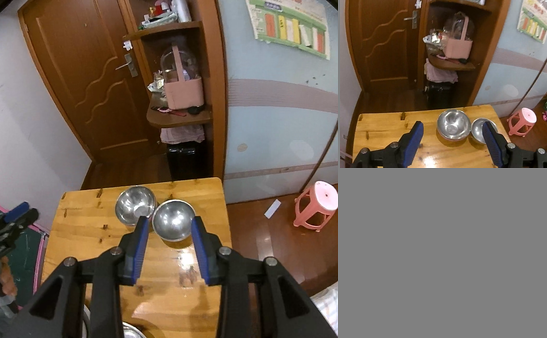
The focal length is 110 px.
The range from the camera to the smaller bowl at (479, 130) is 38.1 cm.
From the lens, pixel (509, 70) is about 74.6 cm away.
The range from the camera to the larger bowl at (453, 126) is 38.9 cm.
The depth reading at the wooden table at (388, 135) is 35.6 cm.
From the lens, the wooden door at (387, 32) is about 95.3 cm away.
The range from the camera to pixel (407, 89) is 147.5 cm.
